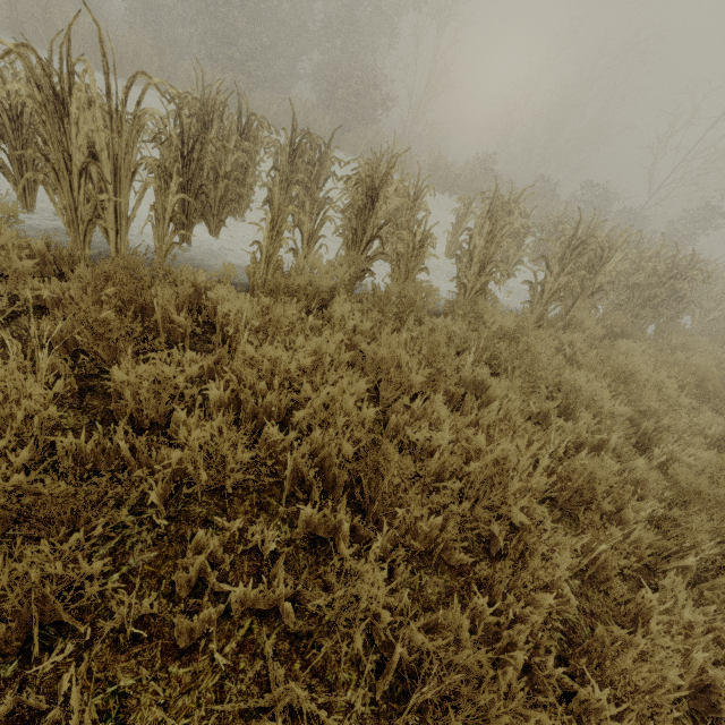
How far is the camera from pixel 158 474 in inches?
81.7

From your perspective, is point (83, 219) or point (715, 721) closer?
point (715, 721)

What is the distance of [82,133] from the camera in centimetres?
310

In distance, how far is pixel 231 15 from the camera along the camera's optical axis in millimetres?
17453

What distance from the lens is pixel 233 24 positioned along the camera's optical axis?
17625mm

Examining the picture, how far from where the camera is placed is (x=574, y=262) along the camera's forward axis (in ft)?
21.4

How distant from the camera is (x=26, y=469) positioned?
201cm

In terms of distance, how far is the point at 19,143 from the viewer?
159 inches

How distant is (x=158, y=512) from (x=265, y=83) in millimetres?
27550

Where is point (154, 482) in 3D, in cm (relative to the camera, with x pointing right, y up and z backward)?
(-123, -71, -214)

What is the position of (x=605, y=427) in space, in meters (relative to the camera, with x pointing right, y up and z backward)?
(2.53, -0.68, -3.77)

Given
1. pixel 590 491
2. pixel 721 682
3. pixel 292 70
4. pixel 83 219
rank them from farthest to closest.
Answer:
pixel 292 70 → pixel 83 219 → pixel 590 491 → pixel 721 682

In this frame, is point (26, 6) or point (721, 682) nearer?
point (721, 682)

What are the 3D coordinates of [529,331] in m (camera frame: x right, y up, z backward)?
(2.37, 0.44, -5.15)

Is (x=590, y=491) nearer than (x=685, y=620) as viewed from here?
No

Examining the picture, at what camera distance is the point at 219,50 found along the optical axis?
18.1m

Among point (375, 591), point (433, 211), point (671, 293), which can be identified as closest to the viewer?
point (375, 591)

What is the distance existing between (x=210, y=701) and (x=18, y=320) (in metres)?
3.05

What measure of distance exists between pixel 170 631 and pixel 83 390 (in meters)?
1.74

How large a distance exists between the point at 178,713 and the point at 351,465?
1290 mm

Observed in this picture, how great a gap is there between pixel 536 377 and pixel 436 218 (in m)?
11.3
